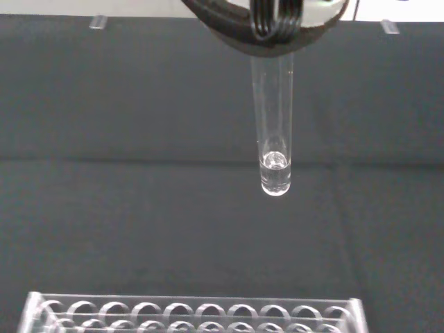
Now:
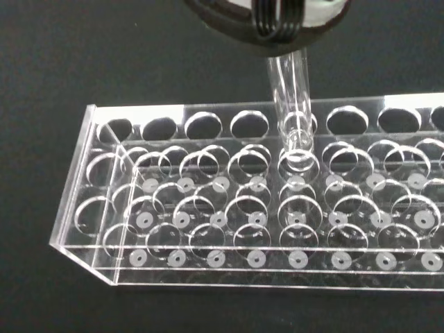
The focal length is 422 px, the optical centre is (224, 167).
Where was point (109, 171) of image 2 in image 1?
out of view
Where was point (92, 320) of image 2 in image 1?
out of view
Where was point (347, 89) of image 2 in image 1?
[225, 268]
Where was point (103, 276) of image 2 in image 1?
out of view
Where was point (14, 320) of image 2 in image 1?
out of view
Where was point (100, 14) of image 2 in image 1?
[47, 189]
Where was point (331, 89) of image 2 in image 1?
[215, 267]
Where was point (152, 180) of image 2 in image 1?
out of view
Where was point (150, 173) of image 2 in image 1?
out of view
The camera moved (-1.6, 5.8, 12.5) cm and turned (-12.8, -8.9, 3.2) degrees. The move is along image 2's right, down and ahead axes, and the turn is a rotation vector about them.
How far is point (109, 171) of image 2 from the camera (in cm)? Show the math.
Match in image 1: out of view, so can't triangulate
Estimated depth ≈ 23.8 cm
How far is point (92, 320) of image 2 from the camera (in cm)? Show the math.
Match in image 1: out of view, so can't triangulate
Estimated depth ≈ 24.8 cm
